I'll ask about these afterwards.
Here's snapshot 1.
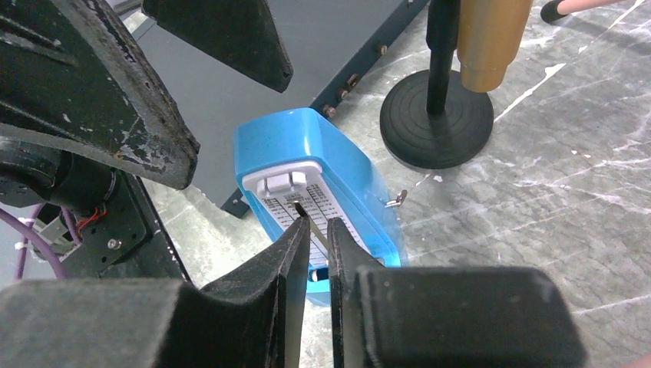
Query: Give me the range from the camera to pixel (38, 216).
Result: 398 mm
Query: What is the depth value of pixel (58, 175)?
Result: 331 mm
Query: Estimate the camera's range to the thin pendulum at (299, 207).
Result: 152 mm
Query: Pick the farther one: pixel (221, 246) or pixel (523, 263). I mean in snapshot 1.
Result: pixel (221, 246)
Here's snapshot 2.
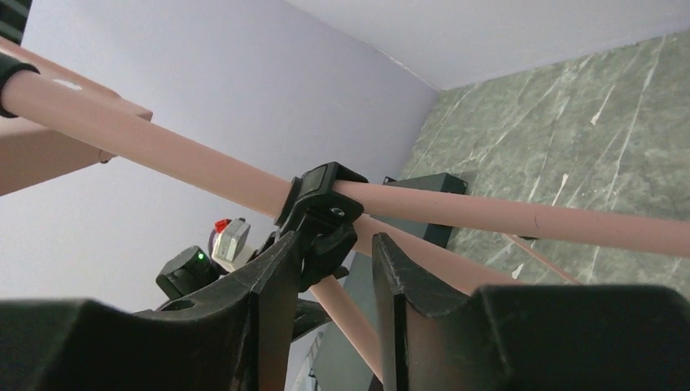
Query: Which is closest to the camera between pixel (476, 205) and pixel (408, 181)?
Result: pixel (476, 205)
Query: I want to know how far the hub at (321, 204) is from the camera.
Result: 148 mm
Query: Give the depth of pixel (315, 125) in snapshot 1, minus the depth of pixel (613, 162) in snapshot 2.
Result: -210 mm
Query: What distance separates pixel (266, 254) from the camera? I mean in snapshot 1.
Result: 99 mm
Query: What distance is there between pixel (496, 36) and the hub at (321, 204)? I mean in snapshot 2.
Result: 501 mm
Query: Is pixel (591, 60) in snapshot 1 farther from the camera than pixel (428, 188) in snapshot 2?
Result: no
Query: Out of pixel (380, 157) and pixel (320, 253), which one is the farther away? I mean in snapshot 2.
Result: pixel (380, 157)
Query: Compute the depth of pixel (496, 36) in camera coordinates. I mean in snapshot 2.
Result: 525 mm
